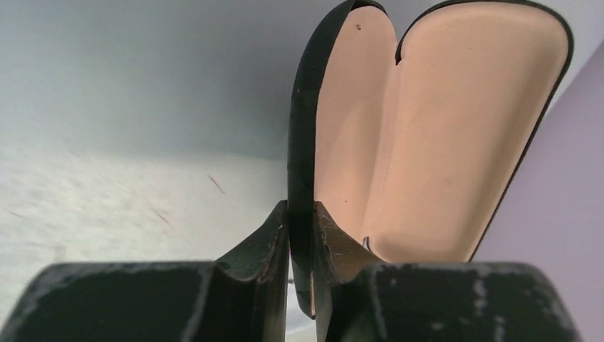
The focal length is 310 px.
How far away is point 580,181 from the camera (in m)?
0.524

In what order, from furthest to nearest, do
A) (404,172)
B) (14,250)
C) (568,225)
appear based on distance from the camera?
(568,225) → (404,172) → (14,250)

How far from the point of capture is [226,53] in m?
0.118

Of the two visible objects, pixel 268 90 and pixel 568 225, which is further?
pixel 568 225

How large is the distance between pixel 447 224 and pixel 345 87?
0.094 meters

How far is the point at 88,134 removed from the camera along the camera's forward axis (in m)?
0.103

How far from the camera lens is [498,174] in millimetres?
144

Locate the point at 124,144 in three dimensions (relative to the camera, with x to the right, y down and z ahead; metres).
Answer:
(-0.066, -0.010, 0.112)

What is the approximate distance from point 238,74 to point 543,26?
4.54 inches

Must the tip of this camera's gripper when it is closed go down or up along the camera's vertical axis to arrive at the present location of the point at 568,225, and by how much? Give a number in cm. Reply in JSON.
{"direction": "down", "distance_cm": 7.5}

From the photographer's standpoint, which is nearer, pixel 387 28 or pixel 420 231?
pixel 387 28

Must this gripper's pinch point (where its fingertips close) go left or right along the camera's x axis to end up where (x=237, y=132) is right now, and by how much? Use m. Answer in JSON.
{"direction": "left", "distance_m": 0.029}

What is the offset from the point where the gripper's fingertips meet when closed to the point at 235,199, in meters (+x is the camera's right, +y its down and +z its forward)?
(-0.035, -0.003, 0.014)

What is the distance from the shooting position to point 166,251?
0.500 feet

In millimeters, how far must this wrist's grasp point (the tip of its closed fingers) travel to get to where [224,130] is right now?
51

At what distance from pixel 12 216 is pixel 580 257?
28.10 inches

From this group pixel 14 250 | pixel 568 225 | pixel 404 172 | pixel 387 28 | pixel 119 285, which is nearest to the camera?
pixel 119 285

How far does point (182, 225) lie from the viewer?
0.150m

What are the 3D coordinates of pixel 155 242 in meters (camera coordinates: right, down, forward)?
(-0.071, 0.034, 0.145)

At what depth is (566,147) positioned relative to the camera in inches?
21.27

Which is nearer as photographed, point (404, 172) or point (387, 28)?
point (387, 28)

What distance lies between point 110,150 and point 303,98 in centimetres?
7.3

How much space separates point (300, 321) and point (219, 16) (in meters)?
0.296

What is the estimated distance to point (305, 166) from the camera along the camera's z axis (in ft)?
0.383

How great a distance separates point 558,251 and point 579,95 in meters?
0.278

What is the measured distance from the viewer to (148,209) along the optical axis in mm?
134

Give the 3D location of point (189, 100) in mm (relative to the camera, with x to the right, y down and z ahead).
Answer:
(-44, -28, 119)
